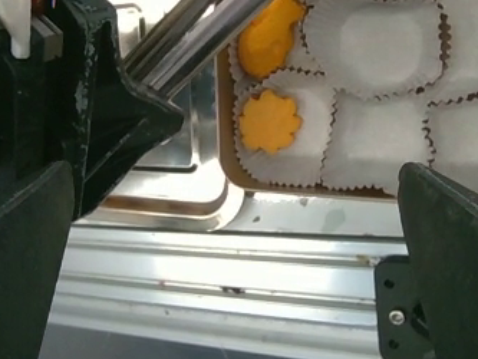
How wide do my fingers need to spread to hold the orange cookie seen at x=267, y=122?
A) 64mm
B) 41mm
B)
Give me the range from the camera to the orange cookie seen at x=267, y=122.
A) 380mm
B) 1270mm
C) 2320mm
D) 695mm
A)
